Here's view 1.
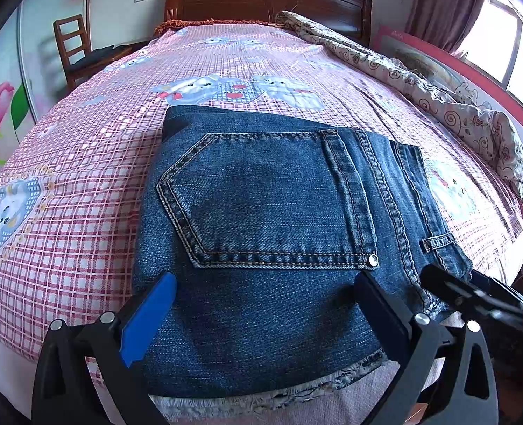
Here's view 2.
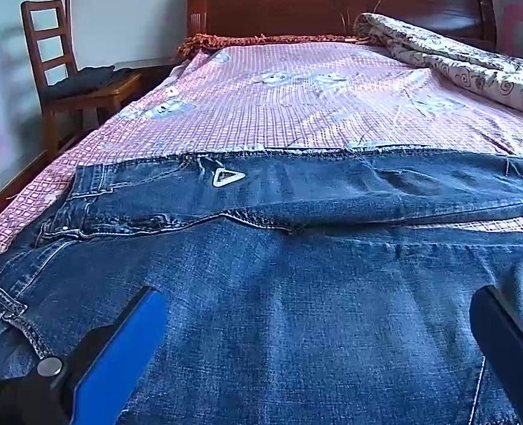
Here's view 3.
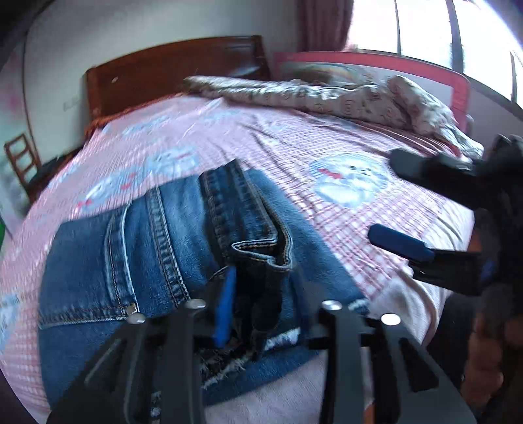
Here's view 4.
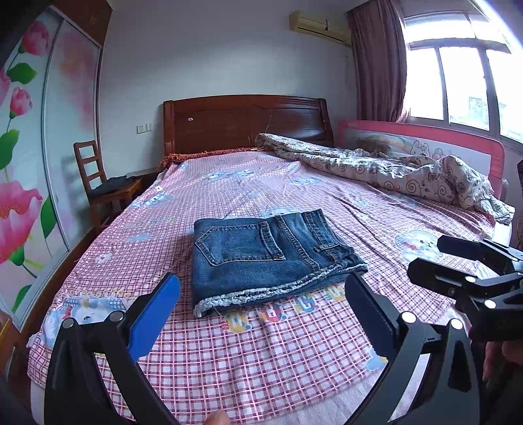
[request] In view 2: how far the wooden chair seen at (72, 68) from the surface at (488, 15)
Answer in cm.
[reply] 248.2
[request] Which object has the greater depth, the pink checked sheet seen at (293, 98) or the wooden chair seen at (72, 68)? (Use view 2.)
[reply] wooden chair
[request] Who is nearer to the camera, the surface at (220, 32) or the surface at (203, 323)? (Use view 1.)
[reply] surface at (203, 323)
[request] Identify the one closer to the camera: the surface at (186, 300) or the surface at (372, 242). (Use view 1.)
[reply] surface at (186, 300)
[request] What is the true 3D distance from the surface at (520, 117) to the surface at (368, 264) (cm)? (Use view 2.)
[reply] 76.2
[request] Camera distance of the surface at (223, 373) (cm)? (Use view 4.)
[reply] 16.2
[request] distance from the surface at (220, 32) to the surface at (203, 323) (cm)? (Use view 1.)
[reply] 126.2
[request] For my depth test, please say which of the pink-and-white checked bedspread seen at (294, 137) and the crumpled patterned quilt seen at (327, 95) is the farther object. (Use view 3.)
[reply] crumpled patterned quilt
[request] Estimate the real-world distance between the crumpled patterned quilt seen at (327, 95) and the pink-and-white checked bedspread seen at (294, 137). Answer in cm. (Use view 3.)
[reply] 37.8
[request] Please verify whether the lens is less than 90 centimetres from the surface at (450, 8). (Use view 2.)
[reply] no
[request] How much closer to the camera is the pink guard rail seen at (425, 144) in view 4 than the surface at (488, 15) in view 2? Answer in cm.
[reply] 74.7
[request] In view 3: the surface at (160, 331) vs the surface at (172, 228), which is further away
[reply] surface at (172, 228)
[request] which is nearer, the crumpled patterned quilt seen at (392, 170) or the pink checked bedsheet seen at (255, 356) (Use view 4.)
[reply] pink checked bedsheet
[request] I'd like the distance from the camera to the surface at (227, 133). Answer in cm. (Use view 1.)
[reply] 16.1
